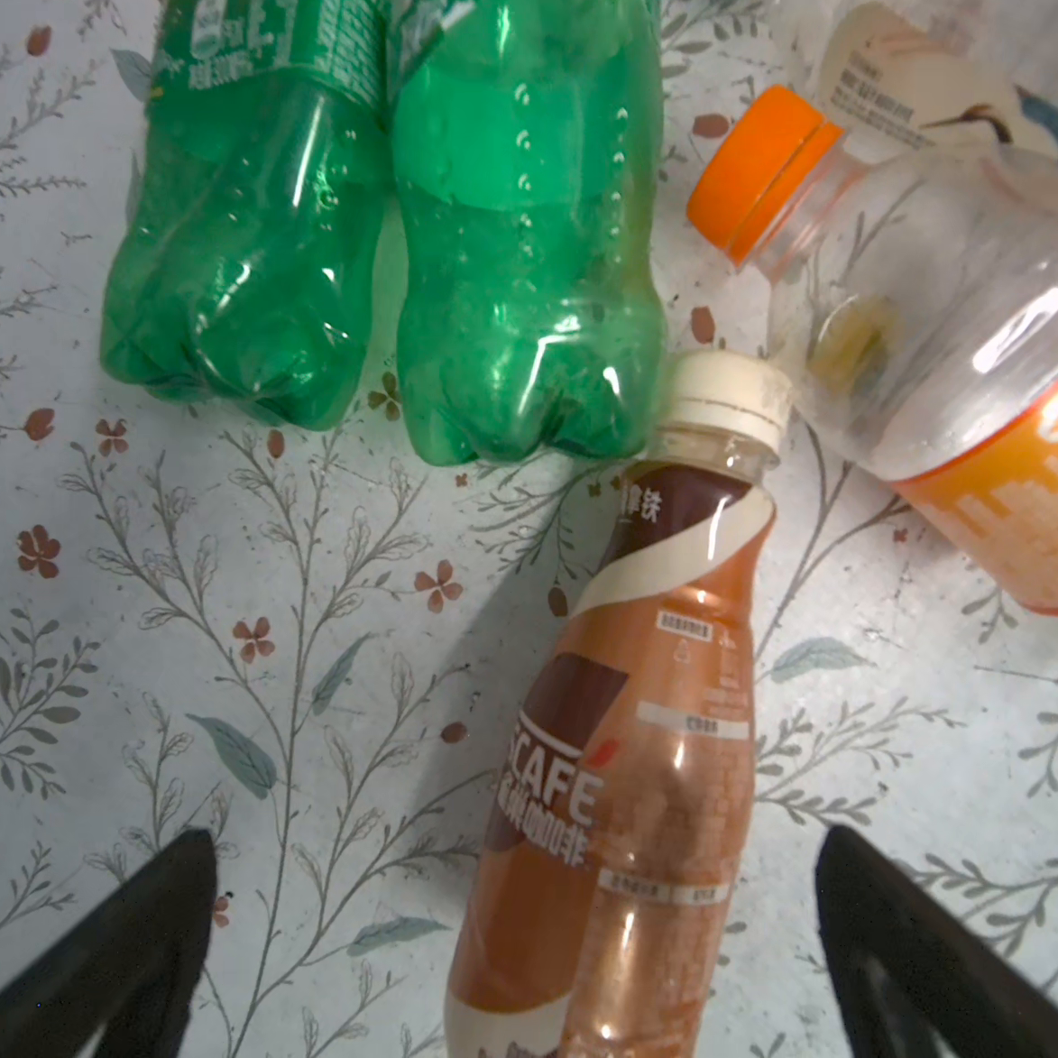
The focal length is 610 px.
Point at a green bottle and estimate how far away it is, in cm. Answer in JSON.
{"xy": [526, 59], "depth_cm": 11.6}
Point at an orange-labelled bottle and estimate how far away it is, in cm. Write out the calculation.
Pixel: (622, 793)
Edges: (530, 690), (754, 743)
Size in pixels = √((754 - 530)² + (743 - 690)²) = 230 px
True size ≈ 5.0 cm
Distance from the camera = focal length × true size / size in pixels = 610 × 5.0 / 230 = 13.3 cm
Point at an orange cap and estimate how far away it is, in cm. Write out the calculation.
Pixel: (778, 142)
Edges: (721, 144), (789, 197)
Size in pixels = √((789 - 721)² + (197 - 144)²) = 86 px
True size ≈ 1.7 cm
Distance from the camera = focal length × true size / size in pixels = 610 × 1.7 / 86 = 12.1 cm
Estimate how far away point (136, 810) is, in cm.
20.2
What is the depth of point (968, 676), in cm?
16.4
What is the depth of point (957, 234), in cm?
10.9
